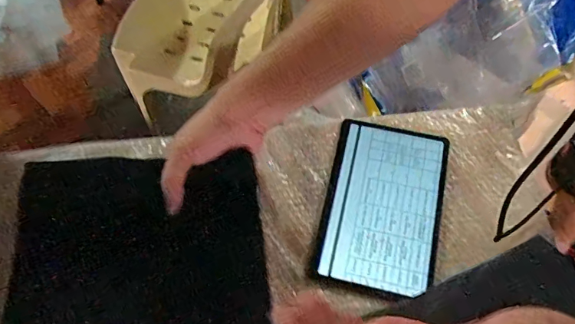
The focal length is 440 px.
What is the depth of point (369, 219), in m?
0.631
